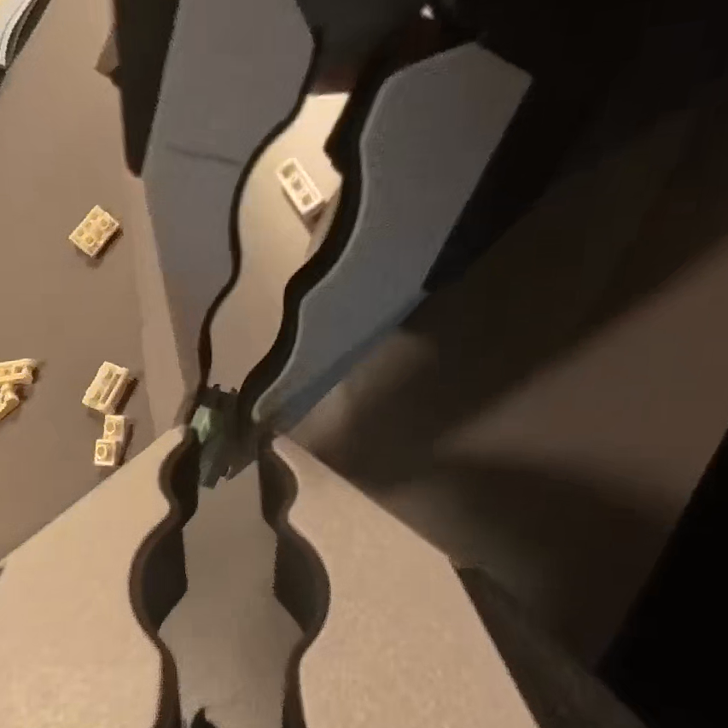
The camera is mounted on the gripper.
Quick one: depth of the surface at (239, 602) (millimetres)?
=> 167
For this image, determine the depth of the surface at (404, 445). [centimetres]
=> 17.6
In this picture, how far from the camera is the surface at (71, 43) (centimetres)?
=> 33.5
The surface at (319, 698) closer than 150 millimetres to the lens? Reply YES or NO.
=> YES
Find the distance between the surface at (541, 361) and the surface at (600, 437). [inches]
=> 0.9
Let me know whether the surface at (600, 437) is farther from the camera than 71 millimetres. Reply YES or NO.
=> YES
